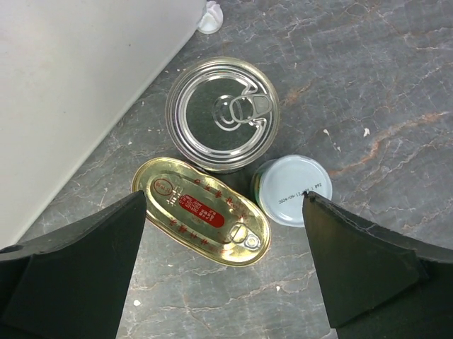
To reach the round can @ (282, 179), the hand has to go right.
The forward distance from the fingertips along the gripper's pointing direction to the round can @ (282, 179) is 7 centimeters.
